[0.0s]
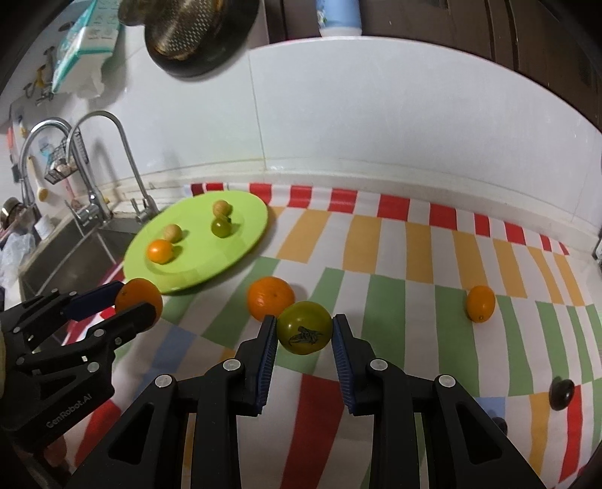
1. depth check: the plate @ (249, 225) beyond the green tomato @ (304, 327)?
yes
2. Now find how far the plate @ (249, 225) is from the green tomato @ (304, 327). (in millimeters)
209 mm or so.
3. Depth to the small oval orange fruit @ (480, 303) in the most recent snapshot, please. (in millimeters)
159 mm from the camera.
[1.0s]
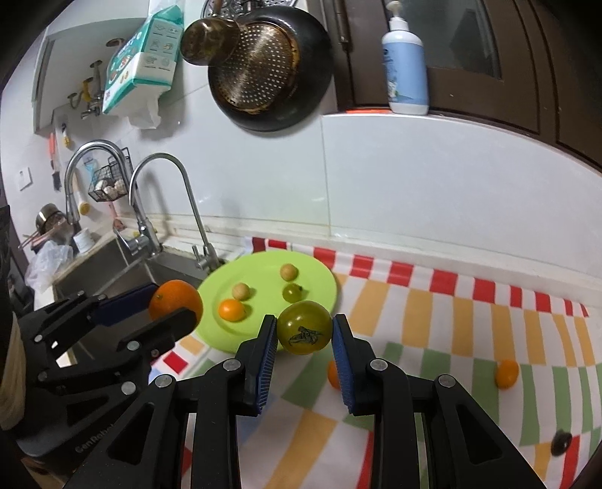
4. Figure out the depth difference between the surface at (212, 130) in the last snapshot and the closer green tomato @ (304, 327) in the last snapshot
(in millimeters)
Estimated 270 mm.
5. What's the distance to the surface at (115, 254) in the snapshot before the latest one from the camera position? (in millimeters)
I'd say 339 mm.
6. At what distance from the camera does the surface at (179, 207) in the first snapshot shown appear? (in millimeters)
Looks like 347 mm.
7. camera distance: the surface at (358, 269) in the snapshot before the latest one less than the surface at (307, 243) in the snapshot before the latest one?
yes
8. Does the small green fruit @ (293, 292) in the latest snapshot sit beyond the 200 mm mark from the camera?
yes
